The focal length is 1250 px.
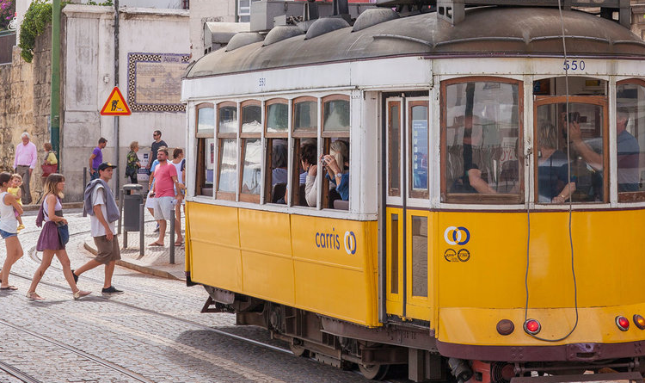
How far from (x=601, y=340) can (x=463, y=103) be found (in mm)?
1897

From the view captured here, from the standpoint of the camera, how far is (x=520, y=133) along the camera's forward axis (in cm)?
874

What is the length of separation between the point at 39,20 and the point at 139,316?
24.9m

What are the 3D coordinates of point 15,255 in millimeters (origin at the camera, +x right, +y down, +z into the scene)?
(-4037, 838, 16577)

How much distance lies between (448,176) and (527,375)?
1.49 meters

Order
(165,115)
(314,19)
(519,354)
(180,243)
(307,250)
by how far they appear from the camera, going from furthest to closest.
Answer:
(165,115)
(180,243)
(314,19)
(307,250)
(519,354)

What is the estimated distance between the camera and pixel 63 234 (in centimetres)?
1551

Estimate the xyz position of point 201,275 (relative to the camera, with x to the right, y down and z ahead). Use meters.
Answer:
(-1.23, 0.86, 12.82)

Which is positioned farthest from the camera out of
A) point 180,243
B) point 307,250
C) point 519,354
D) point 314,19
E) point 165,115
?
point 165,115

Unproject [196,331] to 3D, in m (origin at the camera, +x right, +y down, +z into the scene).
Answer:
(-1.30, 1.44, 12.92)

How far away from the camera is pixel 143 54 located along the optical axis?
1387 inches

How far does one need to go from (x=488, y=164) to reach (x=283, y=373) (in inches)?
114

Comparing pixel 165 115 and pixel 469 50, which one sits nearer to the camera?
pixel 469 50

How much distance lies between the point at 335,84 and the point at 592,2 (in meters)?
2.05

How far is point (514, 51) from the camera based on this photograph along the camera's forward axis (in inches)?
346

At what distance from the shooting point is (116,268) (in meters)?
19.8

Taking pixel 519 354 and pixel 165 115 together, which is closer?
pixel 519 354

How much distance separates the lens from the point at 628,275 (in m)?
8.85

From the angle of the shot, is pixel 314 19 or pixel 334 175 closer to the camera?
pixel 334 175

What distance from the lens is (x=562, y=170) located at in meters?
8.80

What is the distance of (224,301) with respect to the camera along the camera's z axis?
12384mm

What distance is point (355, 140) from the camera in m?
9.50

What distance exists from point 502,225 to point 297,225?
7.51 feet
